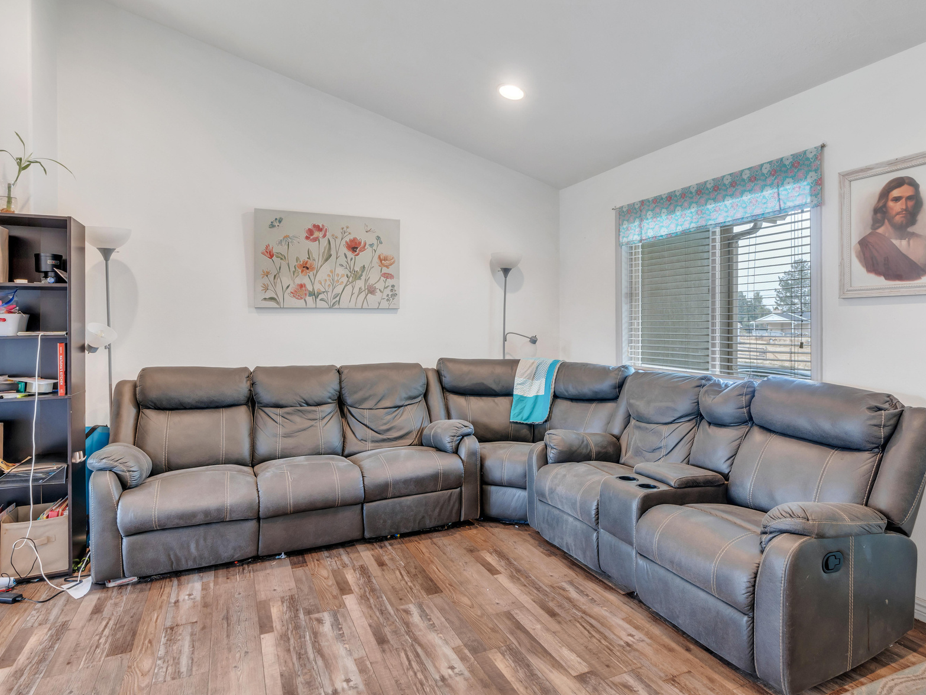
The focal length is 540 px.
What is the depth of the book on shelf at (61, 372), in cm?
276.0
